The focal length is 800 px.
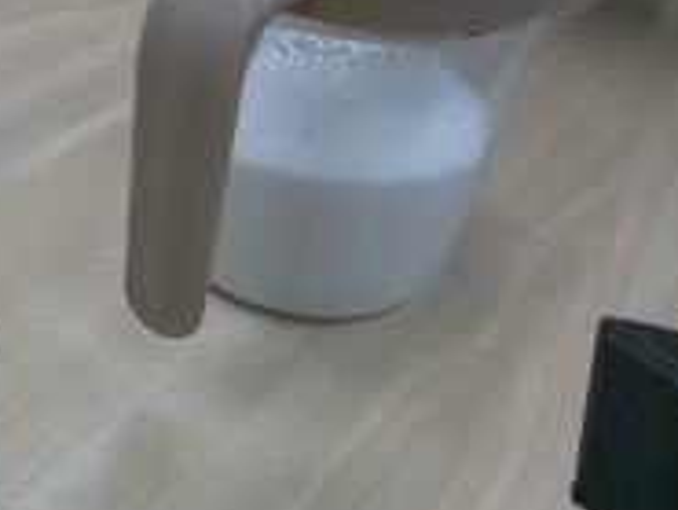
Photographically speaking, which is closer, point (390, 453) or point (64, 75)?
point (390, 453)

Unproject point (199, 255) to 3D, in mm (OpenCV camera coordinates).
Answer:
(-25, 0, 141)

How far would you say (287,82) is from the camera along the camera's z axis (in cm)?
15.3

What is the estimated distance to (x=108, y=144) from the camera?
0.231 meters

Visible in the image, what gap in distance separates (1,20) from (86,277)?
13.0cm

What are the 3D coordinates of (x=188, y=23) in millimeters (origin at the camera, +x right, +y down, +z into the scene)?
(-23, -34, 118)

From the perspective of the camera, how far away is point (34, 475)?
0.496 feet

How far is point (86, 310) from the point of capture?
0.184 meters

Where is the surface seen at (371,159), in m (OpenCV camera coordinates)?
(0.006, -0.019, 0.166)

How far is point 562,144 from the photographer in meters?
0.273

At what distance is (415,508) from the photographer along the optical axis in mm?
164

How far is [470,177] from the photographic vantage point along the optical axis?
0.187m

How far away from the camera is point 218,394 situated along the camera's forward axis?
17.5 centimetres

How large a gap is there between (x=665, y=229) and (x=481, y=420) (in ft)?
0.331

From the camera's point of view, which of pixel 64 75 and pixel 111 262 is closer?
pixel 111 262

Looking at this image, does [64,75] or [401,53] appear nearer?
[401,53]

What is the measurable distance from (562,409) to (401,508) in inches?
1.96

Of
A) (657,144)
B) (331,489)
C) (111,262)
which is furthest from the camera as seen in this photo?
(657,144)

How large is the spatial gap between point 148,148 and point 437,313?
0.100m

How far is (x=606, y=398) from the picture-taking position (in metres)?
0.093

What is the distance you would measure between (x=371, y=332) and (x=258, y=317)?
0.092 ft

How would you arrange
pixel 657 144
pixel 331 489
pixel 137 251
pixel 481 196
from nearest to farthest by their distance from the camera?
1. pixel 137 251
2. pixel 331 489
3. pixel 481 196
4. pixel 657 144

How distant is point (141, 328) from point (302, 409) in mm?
43
